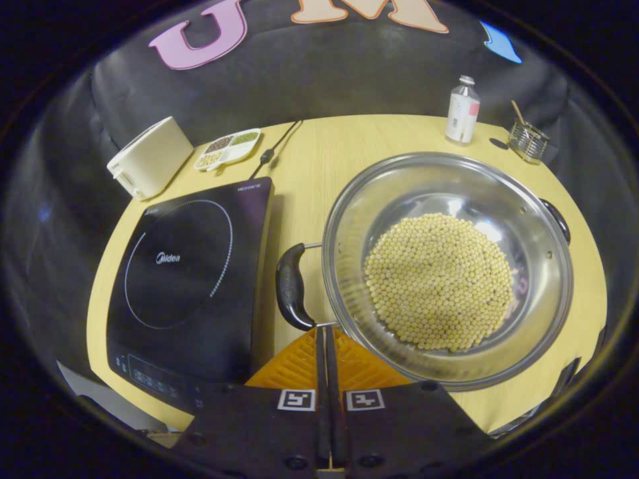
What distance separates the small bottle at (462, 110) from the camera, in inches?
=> It's 10.3in away.
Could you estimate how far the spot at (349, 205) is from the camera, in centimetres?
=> About 20.4cm.
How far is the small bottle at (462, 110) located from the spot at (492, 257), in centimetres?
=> Close to 31.8cm.
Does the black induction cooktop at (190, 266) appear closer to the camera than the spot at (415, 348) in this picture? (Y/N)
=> N.
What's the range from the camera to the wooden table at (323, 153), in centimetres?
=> 37.6cm or so.
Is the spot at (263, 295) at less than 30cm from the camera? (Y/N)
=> Y.
